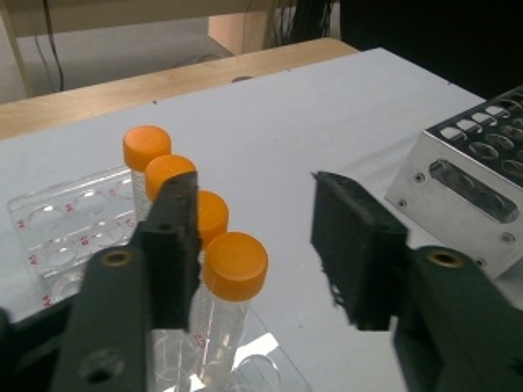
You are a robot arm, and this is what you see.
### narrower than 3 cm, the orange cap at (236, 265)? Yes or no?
yes

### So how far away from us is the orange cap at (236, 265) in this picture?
That's 0.112 m.

